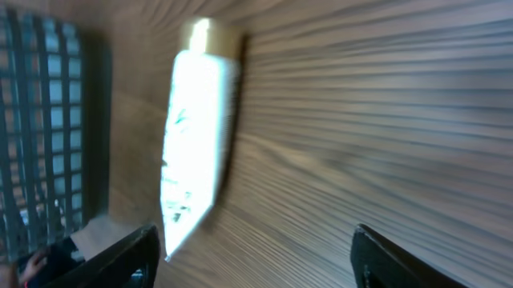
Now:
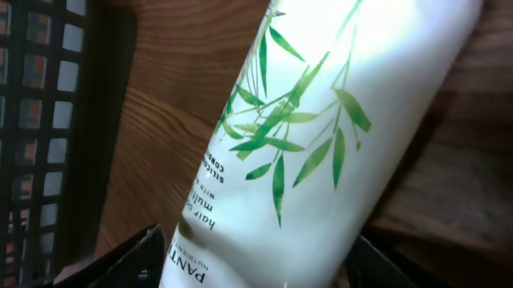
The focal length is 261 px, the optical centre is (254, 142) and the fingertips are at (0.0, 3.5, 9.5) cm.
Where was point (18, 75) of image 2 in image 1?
[47, 94]
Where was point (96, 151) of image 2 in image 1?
[99, 137]
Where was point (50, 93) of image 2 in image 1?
[66, 103]
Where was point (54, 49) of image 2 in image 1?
[64, 75]
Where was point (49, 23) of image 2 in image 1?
[59, 60]
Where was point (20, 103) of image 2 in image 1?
[50, 111]
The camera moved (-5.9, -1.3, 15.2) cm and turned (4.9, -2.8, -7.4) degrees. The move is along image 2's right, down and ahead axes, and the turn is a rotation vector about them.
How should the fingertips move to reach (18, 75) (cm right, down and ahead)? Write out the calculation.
Match in image 1: (47, 94)
Lens distortion: small
Corrected for the turn = (47, 94) rotated by (-4.9, 2.8, 7.4) degrees = (76, 94)
Shift in x = 76 − 18 = 58 px
Pixels from centre = 76 − 254 = -178 px
Depth = (focal length × move right − pixels from centre × move ahead) ÷ shift = (261 × (-5.9) − (-178) × 15.2) ÷ 58 = (-1539.9 − (-2705.6)) ÷ 58 = 1165.7 ÷ 58 = 20.1 cm
Right of the camera ≈ -18.4 cm
Down from the camera ≈ -5.3 cm
Offset = (right, down, depth) − fingertips = (-18.4, -5.3, 20.1) − (0.0, 3.5, 9.5) = (-18.4, -8.8, 10.6) cm
If I closed now, would that point be between the fingertips? no
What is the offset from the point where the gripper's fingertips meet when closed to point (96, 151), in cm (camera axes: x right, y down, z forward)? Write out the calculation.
Match in image 1: (99, 137)
Lens distortion: small
Corrected for the turn = (99, 137) rotated by (-4.9, 2.8, 7.4) degrees = (116, 141)
Shift in x = 116 − 96 = 20 px
Pixels from centre = 116 − 254 = -138 px
Depth = (focal length × move right − pixels from centre × move ahead) ÷ shift = (261 × (-5.9) − (-138) × 15.2) ÷ 20 = (-1539.9 − (-2097.6)) ÷ 20 = 557.7 ÷ 20 = 27.9 cm
Right of the camera ≈ -17.0 cm
Down from the camera ≈ 0.9 cm
Offset = (right, down, depth) − fingertips = (-17.0, 0.9, 27.9) − (0.0, 3.5, 9.5) = (-17.0, -2.6, 18.4) cm
If I closed now, would that point be between the fingertips? no
